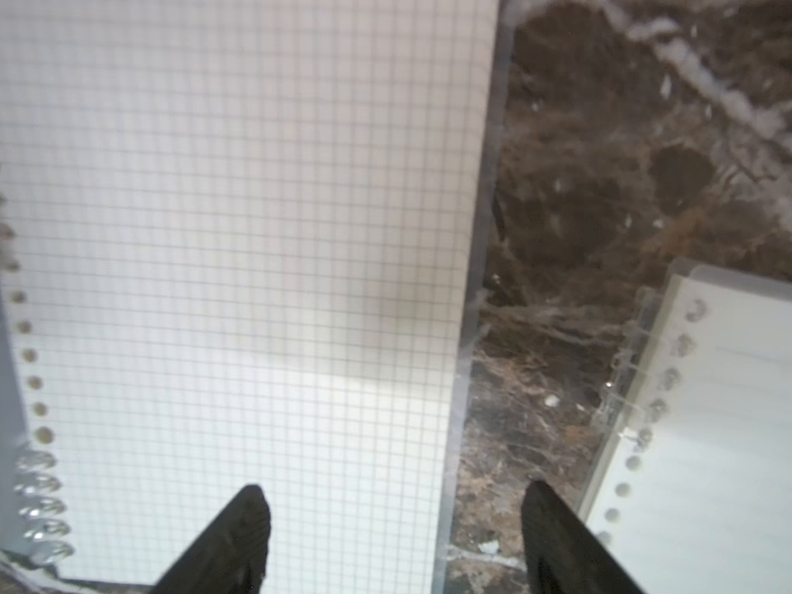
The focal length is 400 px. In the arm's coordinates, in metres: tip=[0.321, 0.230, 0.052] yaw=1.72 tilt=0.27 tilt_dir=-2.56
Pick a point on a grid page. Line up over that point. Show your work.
Grid page: pixel (218, 117)
Spot straight below the gripper: (408, 417)
Gap right in the image: about -0.057 m
Gap up in the image: about 0.087 m
Image right, in the arm's axes = (cos(yaw), sin(yaw)) = (cos(1.72), sin(1.72)) = (-0.149, 0.989)
Image up, in the arm's axes = (-sin(yaw), cos(yaw)) = (-0.989, -0.149)
Move = gap right * image right + gap up * image up = -0.057 * (-0.149, 0.989) + 0.087 * (-0.989, -0.149) = (-0.078, -0.069) m
New position = tip + move = (0.321, 0.230) + (-0.078, -0.069) = (0.243, 0.161) m
Distance to move = sqrt((-0.078)^2 + (-0.069)^2) = 0.104 m
Lined up before moving (within 0.02 m)? 0.104 >= 0.02, so no
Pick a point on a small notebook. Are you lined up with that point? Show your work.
Small notebook: pixel (773, 494)
Spot straight below the gripper: (408, 417)
Gap right in the image: about 0.109 m
Gap up in the image: about -0.012 m
Image right, in the arm's axes = (cos(yaw), sin(yaw)) = (cos(1.72), sin(1.72)) = (-0.149, 0.989)
Image up, in the arm's axes = (-sin(yaw), cos(yaw)) = (-0.989, -0.149)
Move = gap right * image right + gap up * image up = 0.109 * (-0.149, 0.989) + (-0.012) * (-0.989, -0.149) = (-0.004, 0.110) m
New position = tip + move = (0.321, 0.230) + (-0.004, 0.110) = (0.317, 0.340) m
Distance to move = sqrt((-0.004)^2 + 0.110^2) = 0.110 m
Lined up (within 0.02 m)? 0.110 >= 0.02, so no
